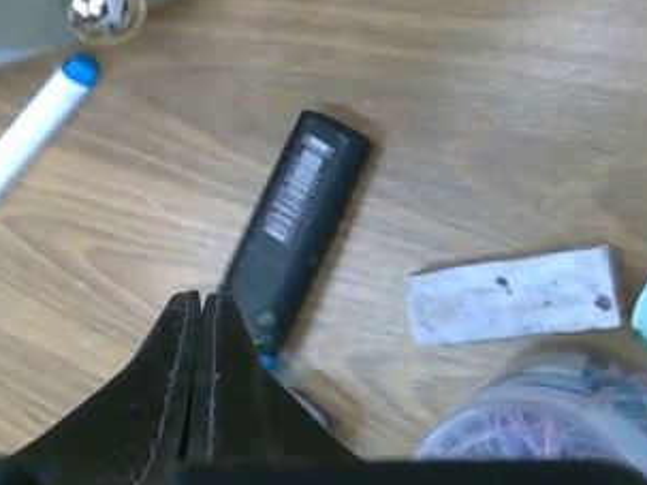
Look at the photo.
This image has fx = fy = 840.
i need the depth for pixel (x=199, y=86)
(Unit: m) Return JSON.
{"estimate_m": 0.274}

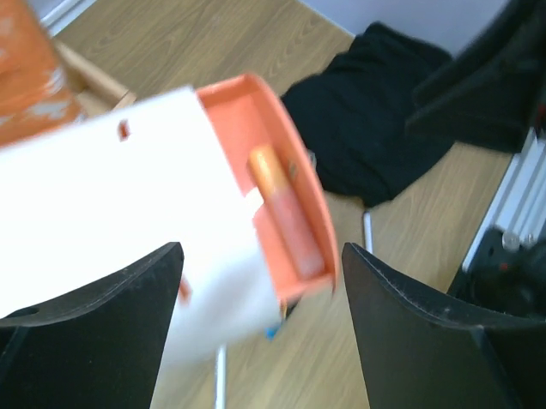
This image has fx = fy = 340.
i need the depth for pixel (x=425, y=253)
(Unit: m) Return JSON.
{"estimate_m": 0.496}

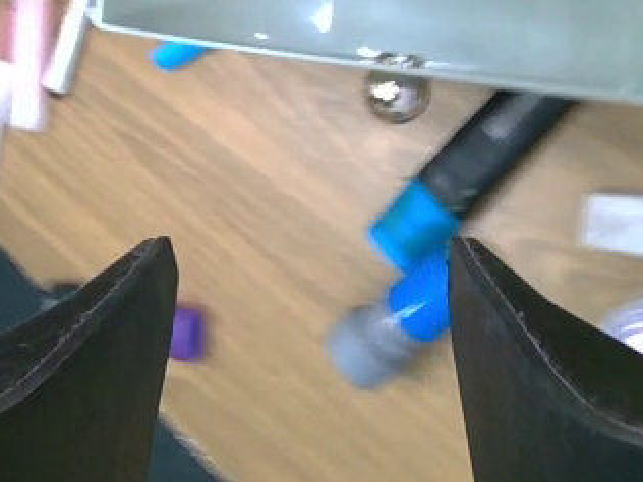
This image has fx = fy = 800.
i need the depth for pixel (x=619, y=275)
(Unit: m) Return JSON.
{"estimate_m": 0.295}

